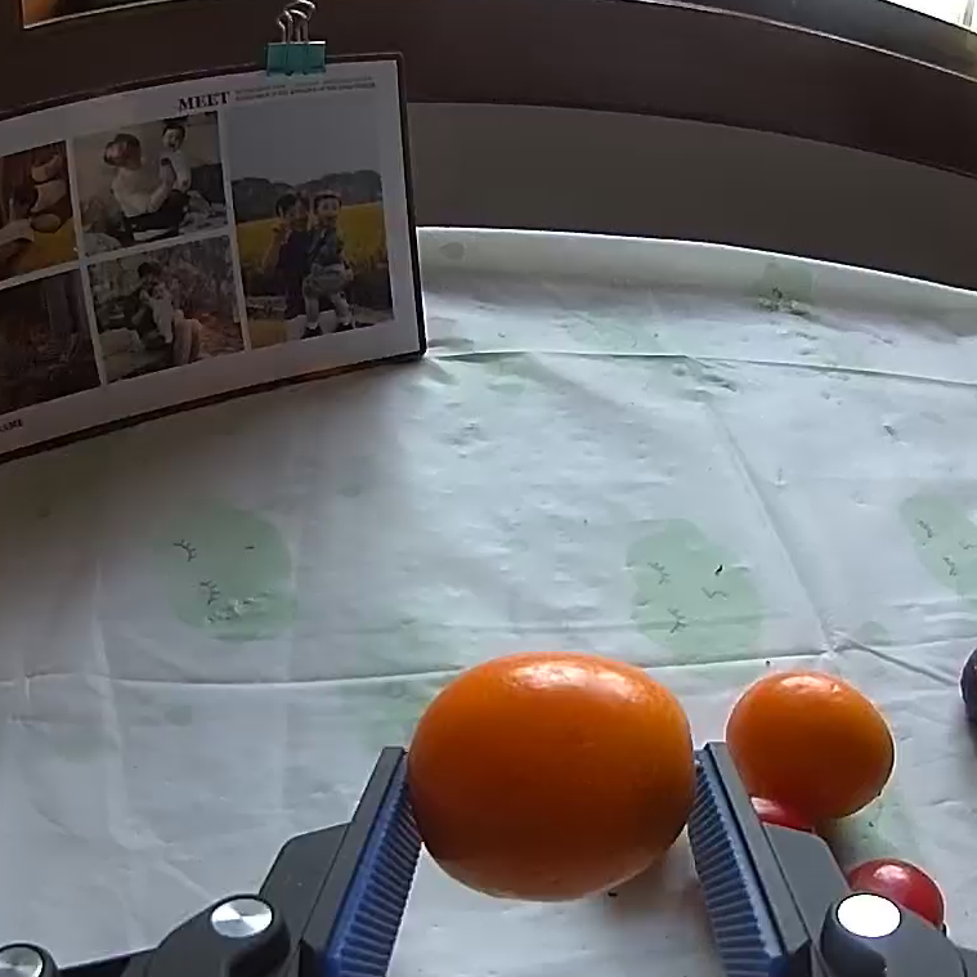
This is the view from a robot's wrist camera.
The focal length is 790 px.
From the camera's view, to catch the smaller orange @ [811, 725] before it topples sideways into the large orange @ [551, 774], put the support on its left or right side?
left
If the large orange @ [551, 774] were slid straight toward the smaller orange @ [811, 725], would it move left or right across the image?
right
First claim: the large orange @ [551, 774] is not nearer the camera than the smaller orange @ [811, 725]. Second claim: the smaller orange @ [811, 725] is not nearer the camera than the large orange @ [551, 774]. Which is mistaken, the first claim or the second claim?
the first claim
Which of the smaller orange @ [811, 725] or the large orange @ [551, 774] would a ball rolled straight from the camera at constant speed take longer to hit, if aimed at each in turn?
the smaller orange
